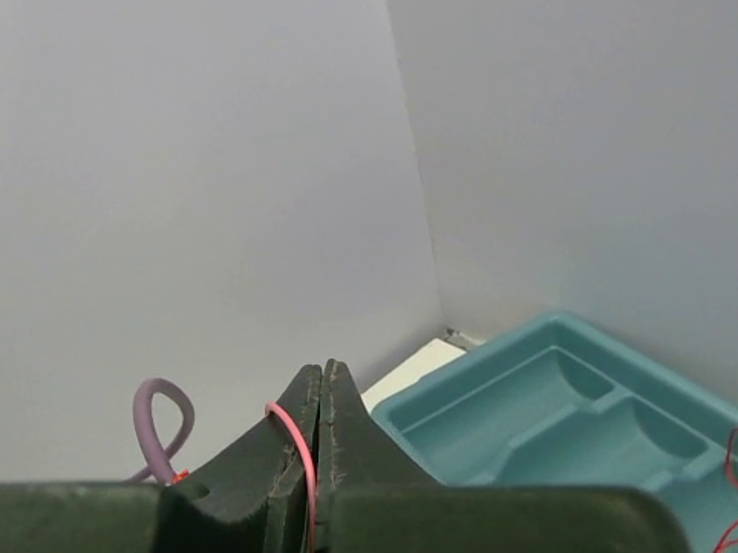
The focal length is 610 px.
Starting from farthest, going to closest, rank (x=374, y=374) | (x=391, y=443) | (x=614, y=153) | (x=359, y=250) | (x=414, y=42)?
(x=374, y=374)
(x=359, y=250)
(x=414, y=42)
(x=614, y=153)
(x=391, y=443)

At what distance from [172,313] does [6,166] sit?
0.733ft

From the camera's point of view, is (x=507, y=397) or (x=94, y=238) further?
(x=507, y=397)

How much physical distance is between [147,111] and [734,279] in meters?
0.595

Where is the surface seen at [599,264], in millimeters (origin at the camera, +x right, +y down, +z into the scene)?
(267, -14, 711)

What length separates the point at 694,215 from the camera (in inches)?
23.46

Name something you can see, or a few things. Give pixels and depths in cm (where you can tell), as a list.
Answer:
- tray [574,386]: 77.4 cm
- red cable [308,463]

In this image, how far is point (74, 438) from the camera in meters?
0.629

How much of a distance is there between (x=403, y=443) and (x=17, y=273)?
0.431 metres

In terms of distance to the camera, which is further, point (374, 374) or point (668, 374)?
point (374, 374)

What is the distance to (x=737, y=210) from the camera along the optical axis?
56.4 centimetres

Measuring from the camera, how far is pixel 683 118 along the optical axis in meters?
0.558

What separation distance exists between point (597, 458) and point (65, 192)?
2.033ft

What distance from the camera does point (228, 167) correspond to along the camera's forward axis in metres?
0.661

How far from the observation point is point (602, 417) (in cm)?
68.8

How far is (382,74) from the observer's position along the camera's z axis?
2.501 ft

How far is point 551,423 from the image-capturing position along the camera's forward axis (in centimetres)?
65.6

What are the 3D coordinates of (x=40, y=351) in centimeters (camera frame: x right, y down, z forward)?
(-32.5, 7.4, 58.2)
